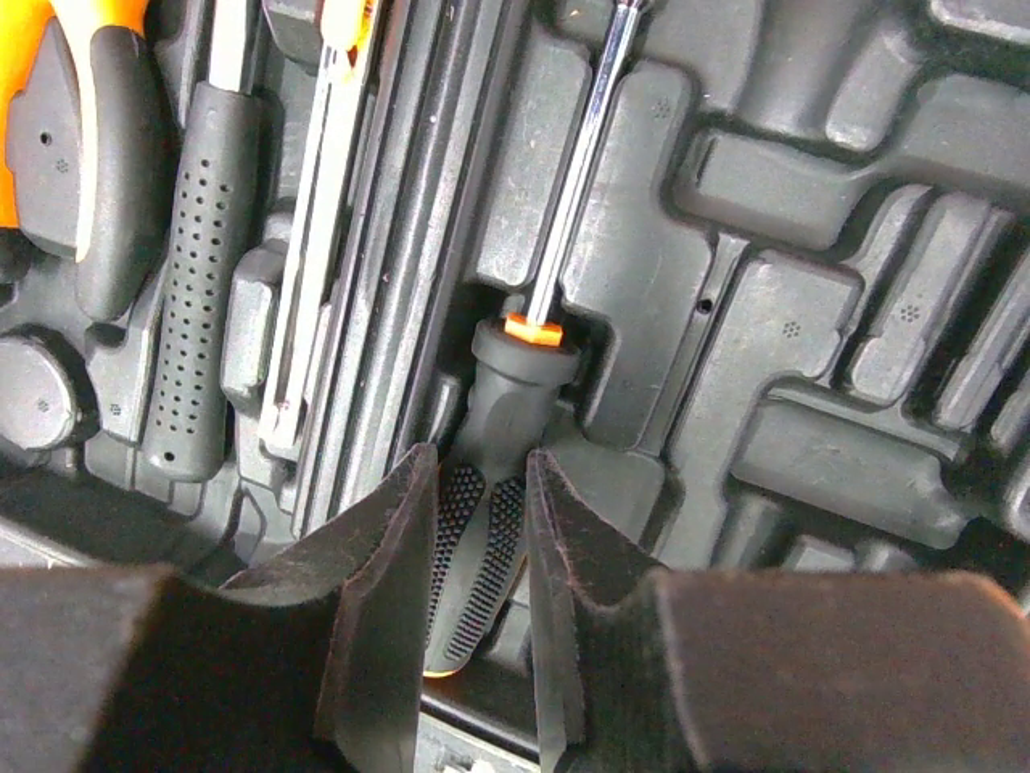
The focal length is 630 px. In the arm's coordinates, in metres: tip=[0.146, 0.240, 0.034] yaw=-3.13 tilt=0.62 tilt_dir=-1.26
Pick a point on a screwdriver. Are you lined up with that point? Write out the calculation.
Screwdriver: pixel (512, 363)
Spot straight below the gripper: (483, 464)
Error right in the picture ~ 0.009 m
Error up in the picture ~ 0.029 m
Picture right, in the arm's axes = (cos(yaw), sin(yaw)) = (cos(-3.13), sin(-3.13)) = (-1.000, -0.012)
Picture up, in the arm's axes = (-sin(yaw), cos(yaw)) = (0.012, -1.000)
Move = error right * picture right + error up * picture up = 0.009 * (-1.000, -0.012) + 0.029 * (0.012, -1.000) = (-0.009, -0.029) m
Goal = tip + move = (0.146, 0.240) + (-0.009, -0.029) = (0.137, 0.211) m
Length of the move = sqrt((-0.009)**2 + (-0.029)**2) = 0.030 m
Lined up (within 0.02 m)? 0.030 >= 0.02, so no
